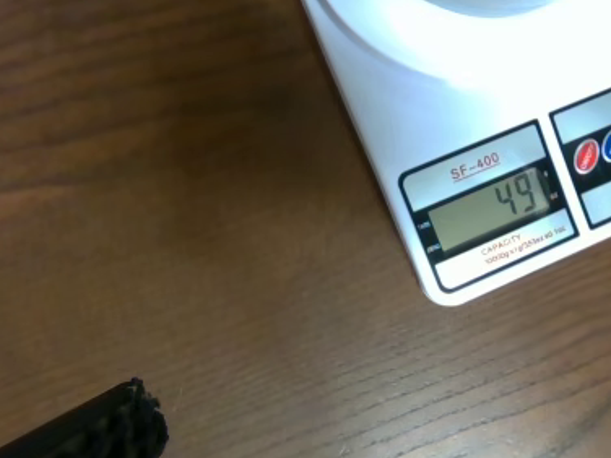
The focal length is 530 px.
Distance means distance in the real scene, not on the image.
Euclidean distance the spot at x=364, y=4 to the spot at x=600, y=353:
19 centimeters
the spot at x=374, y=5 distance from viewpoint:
19 centimeters
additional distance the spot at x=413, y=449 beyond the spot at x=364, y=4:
4 centimeters
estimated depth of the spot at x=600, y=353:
23 centimeters
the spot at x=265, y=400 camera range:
24 centimeters
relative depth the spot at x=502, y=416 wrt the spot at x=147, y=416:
13 centimeters
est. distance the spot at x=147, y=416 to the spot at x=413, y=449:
16 centimeters
